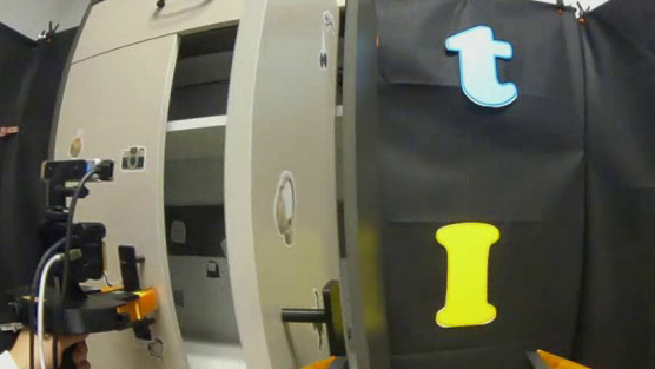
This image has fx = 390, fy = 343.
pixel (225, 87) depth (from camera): 0.805 meters.
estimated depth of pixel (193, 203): 0.828 meters.
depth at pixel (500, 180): 0.917 meters.
